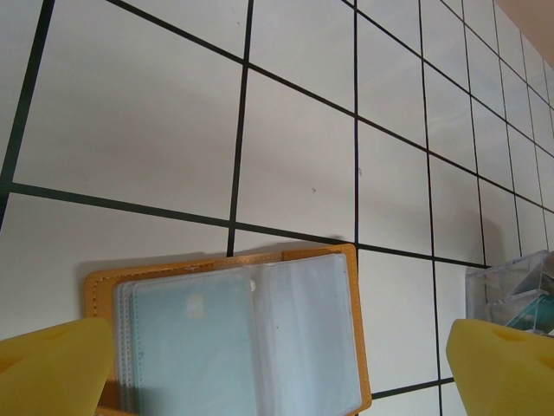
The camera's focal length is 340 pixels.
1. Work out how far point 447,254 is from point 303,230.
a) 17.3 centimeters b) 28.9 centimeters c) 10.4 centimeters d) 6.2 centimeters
a) 17.3 centimeters
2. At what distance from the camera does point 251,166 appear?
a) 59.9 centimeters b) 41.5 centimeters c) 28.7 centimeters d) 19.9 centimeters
d) 19.9 centimeters
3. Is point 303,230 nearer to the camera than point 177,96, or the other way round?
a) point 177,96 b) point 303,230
a) point 177,96
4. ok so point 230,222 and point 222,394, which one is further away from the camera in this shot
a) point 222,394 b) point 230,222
b) point 230,222
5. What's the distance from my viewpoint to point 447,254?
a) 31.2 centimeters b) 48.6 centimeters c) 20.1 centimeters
a) 31.2 centimeters
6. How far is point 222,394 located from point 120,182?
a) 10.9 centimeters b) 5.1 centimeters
a) 10.9 centimeters
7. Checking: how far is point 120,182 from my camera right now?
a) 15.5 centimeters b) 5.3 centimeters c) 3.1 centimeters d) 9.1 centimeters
a) 15.5 centimeters
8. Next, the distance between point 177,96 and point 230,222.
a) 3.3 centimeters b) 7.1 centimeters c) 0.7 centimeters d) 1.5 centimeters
b) 7.1 centimeters
